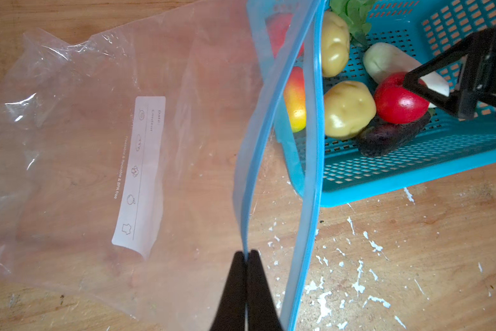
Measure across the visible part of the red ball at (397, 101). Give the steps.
Real span ≈ 6.1 cm
Opposite edges: (382, 82), (413, 121)
Span in the image = √((413 - 382)² + (121 - 82)²) = 50 px
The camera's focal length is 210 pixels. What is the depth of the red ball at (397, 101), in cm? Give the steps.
Depth = focal length · real span / span in the image = 210 · 6.1 / 50 = 25.6 cm
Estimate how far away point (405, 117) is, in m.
0.277
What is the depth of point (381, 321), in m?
0.278
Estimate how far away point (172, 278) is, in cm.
25.6
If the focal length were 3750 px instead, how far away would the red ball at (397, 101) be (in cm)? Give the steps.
Depth = focal length · real span / span in the image = 3750 · 6.1 / 50 = 457.5 cm
